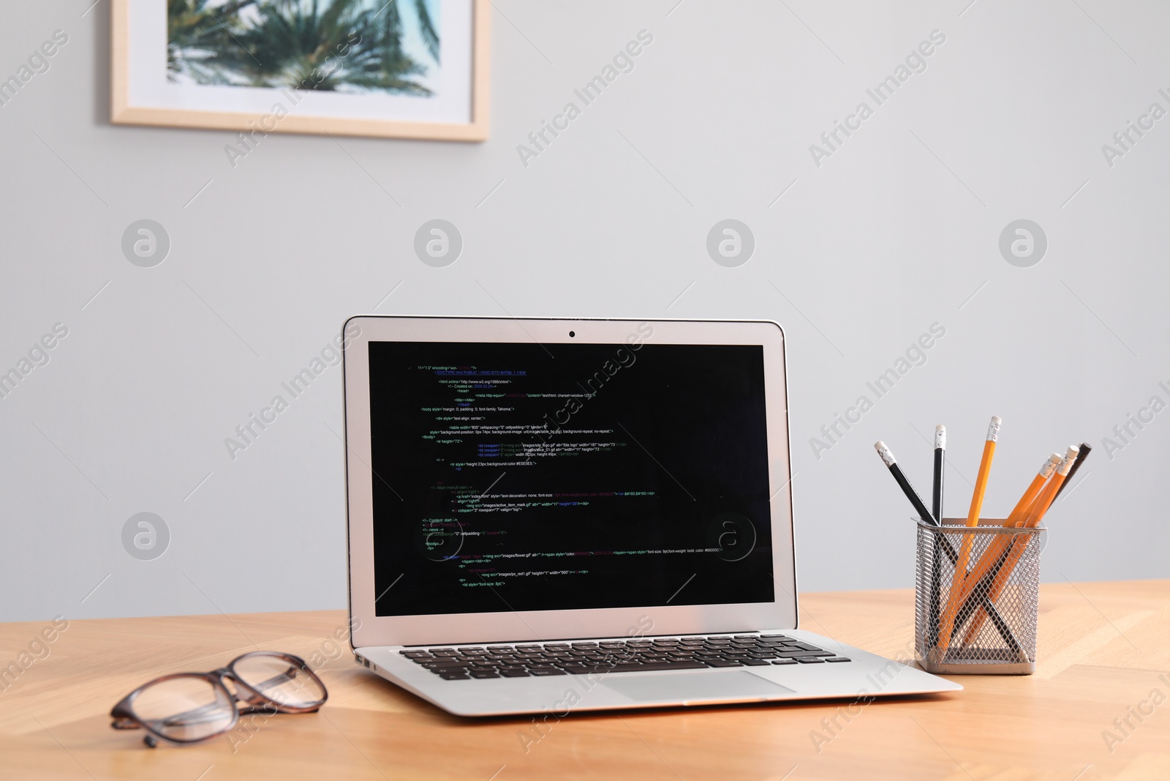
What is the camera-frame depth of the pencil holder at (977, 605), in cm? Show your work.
Edge pixels: (980, 519), (980, 674)
Real span parallel to the image plane ~ 11.5 cm
Apparent span = 674 - 519 = 155 px
Focal length ~ 1020 px
Depth = focal length * real span / apparent span = 1020 * 11.5 / 155 = 75.7 cm
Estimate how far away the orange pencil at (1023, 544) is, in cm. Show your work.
Edge pixels: (1076, 446), (963, 646)
Real span parallel to the image plane ~ 17.1 cm
Apparent span = sqrt((1076 - 963)**2 + (646 - 446)**2) = 230 px
Depth = focal length * real span / apparent span = 1020 * 17.1 / 230 = 75.8 cm
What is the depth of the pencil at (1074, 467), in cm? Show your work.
Edge pixels: (1089, 444), (1057, 495)
Real span parallel to the image plane ~ 4.6 cm
Apparent span = sqrt((1089 - 1057)**2 + (495 - 444)**2) = 60 px
Depth = focal length * real span / apparent span = 1020 * 4.6 / 60 = 78.2 cm
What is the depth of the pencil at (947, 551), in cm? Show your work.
Edge pixels: (879, 441), (1017, 652)
Real span parallel to the image plane ~ 19.3 cm
Apparent span = sqrt((1017 - 879)**2 + (652 - 441)**2) = 252 px
Depth = focal length * real span / apparent span = 1020 * 19.3 / 252 = 78.1 cm
